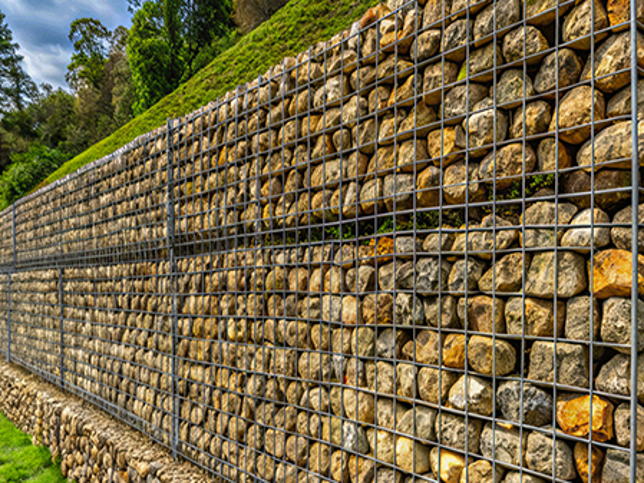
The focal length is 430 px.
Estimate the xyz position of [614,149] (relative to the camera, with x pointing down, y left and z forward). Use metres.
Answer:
(-0.30, -0.93, 1.40)

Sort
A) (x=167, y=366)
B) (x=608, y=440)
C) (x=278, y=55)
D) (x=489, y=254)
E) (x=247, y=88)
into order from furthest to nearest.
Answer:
(x=278, y=55) > (x=167, y=366) > (x=247, y=88) > (x=489, y=254) > (x=608, y=440)

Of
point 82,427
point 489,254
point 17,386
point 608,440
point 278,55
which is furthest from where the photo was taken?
point 278,55

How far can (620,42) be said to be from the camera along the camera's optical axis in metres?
1.39

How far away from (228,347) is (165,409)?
1.17 meters

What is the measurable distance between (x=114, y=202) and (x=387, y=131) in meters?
3.51

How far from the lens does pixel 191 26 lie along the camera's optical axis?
86.8ft

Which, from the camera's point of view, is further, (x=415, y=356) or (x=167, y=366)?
(x=167, y=366)

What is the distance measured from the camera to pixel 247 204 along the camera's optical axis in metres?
2.82

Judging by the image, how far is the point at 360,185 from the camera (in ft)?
7.13

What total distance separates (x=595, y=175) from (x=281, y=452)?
211 centimetres

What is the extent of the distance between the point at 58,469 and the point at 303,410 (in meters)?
4.08

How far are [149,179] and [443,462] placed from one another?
3.32 meters

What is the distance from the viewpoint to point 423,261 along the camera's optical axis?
1857 millimetres

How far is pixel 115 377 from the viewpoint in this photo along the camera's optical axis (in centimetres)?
436

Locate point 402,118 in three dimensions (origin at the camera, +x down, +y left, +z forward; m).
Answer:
(-0.58, -0.37, 1.98)

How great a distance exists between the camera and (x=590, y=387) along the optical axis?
1.41 metres

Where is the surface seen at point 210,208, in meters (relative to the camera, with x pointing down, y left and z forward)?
(-0.25, 0.85, 3.17)

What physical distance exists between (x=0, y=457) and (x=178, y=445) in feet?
11.1

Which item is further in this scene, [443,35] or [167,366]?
[167,366]

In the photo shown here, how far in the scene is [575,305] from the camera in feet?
4.79

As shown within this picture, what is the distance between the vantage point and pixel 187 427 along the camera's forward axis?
335 cm

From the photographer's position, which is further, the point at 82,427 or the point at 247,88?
the point at 82,427
